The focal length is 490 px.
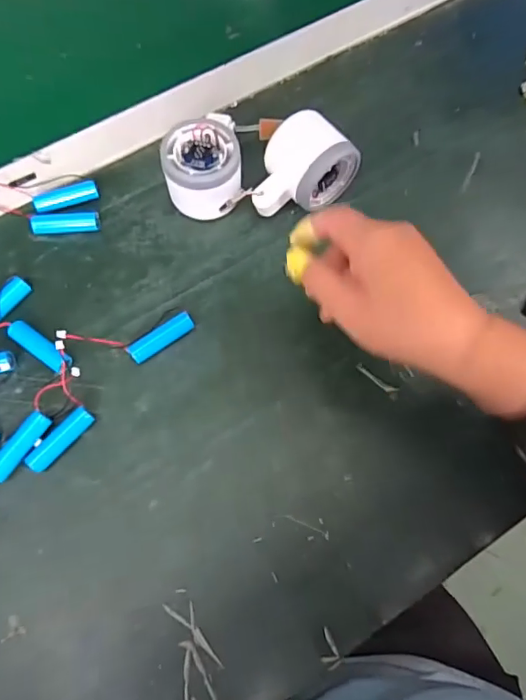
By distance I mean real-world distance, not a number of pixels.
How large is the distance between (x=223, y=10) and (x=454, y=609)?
89.6 centimetres

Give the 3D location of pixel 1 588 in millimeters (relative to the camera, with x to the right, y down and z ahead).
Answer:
(-166, 152, 313)

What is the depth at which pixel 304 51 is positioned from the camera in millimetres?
459

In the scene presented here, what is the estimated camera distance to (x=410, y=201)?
413 millimetres

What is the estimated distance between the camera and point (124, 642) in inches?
11.92

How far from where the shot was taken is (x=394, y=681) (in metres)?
0.371

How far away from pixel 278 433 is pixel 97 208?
0.236 meters

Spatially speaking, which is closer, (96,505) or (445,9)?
(96,505)

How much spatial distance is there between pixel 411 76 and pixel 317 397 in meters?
0.319

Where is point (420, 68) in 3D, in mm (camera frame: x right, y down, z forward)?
(146, -263, 459)

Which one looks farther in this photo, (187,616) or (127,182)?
(127,182)

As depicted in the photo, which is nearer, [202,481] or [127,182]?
[202,481]

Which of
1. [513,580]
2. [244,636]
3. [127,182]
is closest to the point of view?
[244,636]

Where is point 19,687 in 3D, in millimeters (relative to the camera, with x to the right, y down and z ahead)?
(-147, 203, 296)

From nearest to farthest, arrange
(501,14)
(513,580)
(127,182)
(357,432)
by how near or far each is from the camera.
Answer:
(357,432), (127,182), (501,14), (513,580)

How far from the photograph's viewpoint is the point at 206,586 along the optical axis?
31.6 cm

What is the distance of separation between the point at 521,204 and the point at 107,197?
345 millimetres

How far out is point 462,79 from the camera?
455 mm

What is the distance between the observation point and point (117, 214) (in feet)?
1.325

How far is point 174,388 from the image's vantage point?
35.6cm

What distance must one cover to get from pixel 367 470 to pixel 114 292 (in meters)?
0.232

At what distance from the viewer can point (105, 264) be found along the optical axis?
1.284 feet

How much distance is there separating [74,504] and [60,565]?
3.8 cm
